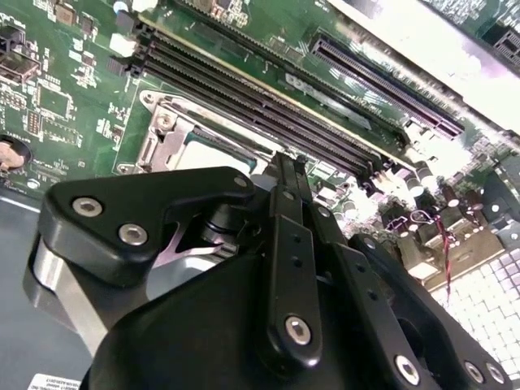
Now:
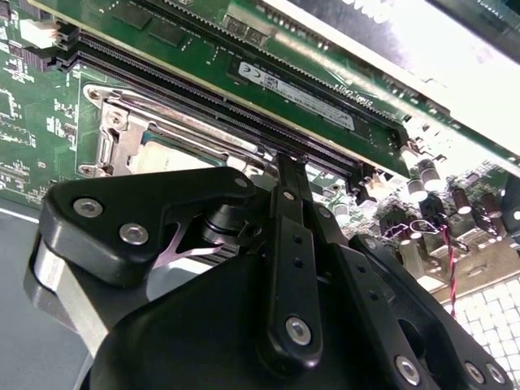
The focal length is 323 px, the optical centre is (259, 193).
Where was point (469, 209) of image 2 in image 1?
[457, 202]
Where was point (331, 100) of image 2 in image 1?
[352, 107]
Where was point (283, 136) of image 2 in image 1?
[307, 139]
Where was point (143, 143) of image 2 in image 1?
[185, 143]
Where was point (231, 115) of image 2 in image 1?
[267, 119]
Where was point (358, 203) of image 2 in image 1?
[369, 195]
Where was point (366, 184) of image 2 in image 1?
[375, 179]
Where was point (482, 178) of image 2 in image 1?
[466, 176]
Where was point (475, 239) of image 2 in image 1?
[462, 229]
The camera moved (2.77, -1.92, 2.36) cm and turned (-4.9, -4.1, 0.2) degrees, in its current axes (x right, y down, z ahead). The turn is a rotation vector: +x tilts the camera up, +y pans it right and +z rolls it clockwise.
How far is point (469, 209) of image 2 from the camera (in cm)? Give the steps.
Same point in image 1: (457, 202)
Lens distortion: small
Without the rotation = (457, 202) rotated by (4.9, 4.1, -0.2) degrees = (491, 173)
Parallax in y = 173 - 209 = -36 px
Pixels from centre = 173 - 193 = -20 px
Depth = (focal length · move down - pixels from centre · move ahead) / parallax = (323 · (-1.92) - (-20) · 2.36) / (-36) = (-620.16 - (-47.2)) / (-36) = -572.96 / (-36) = 15.9 cm
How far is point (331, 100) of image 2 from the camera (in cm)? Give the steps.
Same point in image 1: (352, 107)
Lens distortion: small
Without the rotation = (352, 107) rotated by (4.9, 4.1, -0.2) degrees = (380, 74)
Parallax in x = 380 - 331 = 49 px
Pixels from centre = 380 - 259 = 121 px
Depth = (focal length · move right - pixels from centre · move ahead) / parallax = (323 · 2.77 - 121 · 2.36) / 49 = (894.71 - 285.56) / 49 = 609.15 / 49 = 12.4 cm
